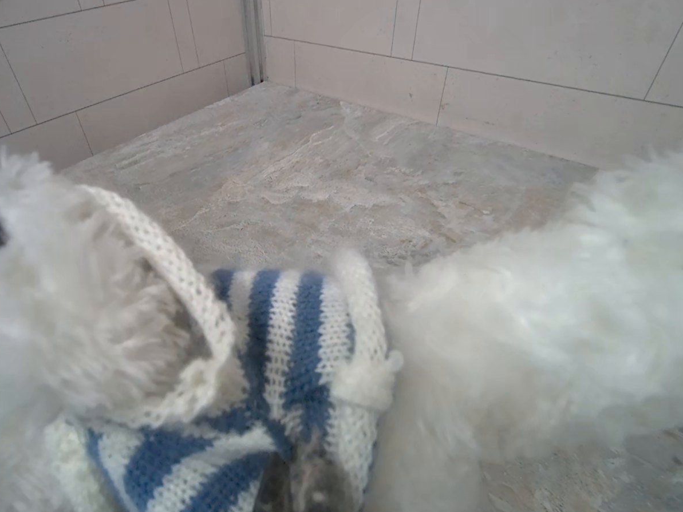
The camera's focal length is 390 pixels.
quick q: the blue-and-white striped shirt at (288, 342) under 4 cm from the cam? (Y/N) N
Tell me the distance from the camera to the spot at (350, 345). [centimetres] 9.3 cm
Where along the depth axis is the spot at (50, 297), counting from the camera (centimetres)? 6.1 cm
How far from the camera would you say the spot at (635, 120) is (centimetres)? 52.2 cm
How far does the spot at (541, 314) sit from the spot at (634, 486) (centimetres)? 21.1 cm
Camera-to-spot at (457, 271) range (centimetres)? 13.1 cm
